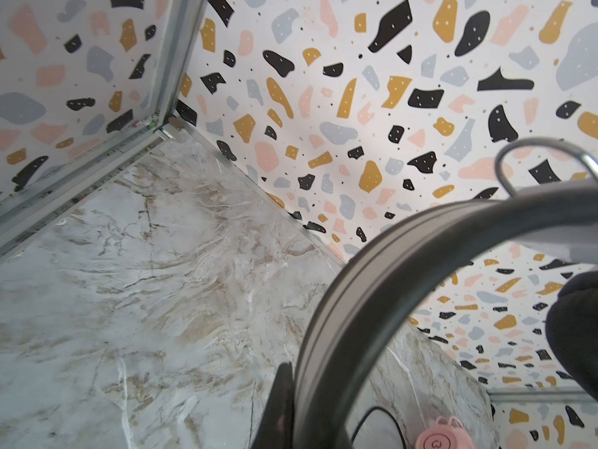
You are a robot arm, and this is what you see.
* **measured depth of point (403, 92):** 0.368m
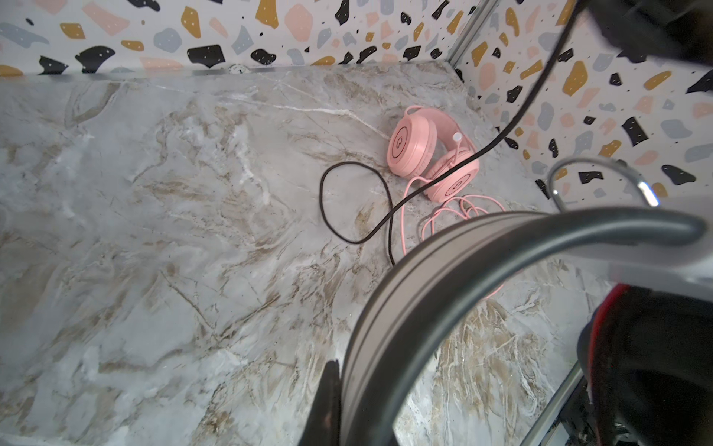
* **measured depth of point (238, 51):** 0.455m
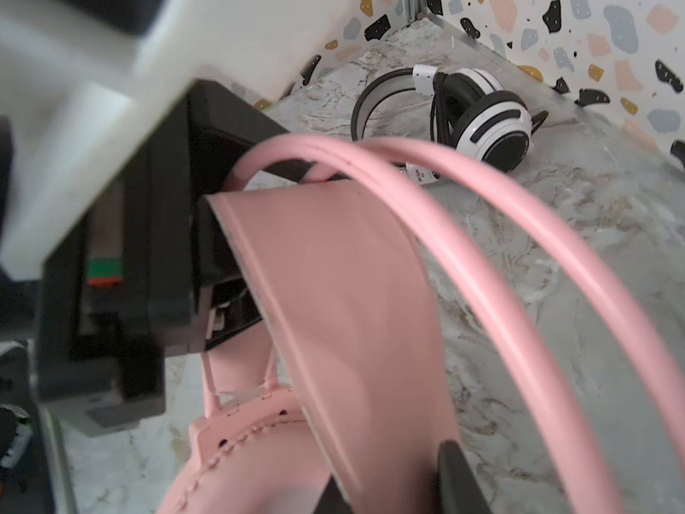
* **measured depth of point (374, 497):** 0.076m
